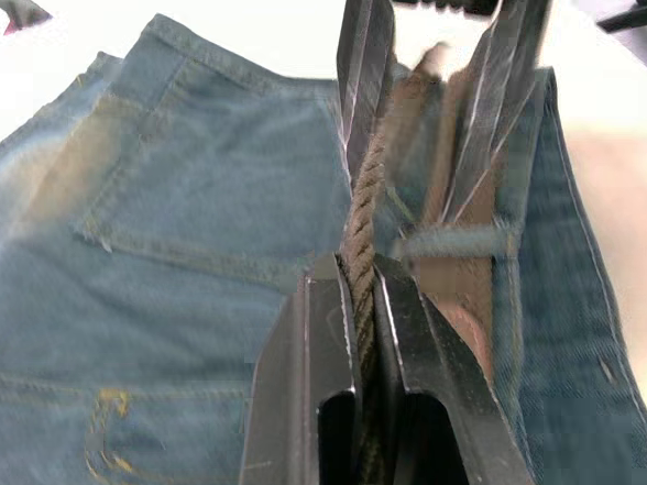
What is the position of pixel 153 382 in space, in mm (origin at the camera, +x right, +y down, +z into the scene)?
(-84, 69, 212)

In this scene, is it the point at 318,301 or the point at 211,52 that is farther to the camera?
the point at 211,52

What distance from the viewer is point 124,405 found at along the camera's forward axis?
20.7 cm

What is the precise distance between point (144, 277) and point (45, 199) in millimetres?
94

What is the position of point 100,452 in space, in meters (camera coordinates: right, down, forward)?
(-0.102, 0.096, 0.196)

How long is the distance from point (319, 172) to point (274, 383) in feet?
0.74

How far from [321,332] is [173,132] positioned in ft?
0.95

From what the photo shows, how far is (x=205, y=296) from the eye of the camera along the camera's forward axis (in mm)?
238

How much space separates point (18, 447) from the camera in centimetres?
20.4

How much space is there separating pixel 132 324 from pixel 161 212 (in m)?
0.08

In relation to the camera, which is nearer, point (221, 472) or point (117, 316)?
point (221, 472)

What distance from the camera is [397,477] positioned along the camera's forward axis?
0.07m

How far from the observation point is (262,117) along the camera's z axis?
12.48 inches

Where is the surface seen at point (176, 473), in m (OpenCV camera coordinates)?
(-0.063, 0.099, 0.185)

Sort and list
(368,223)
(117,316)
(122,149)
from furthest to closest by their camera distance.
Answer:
(122,149) → (117,316) → (368,223)

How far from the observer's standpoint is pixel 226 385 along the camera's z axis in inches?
8.02

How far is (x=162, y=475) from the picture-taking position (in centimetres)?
18.6

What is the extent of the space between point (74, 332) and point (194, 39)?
23.9cm

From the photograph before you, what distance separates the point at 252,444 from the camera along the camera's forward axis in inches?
2.24

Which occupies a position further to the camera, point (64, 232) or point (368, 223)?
point (64, 232)

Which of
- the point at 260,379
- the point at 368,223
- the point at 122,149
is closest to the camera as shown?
the point at 260,379

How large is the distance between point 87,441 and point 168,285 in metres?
0.09

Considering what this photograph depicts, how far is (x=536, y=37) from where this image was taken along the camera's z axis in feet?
0.35
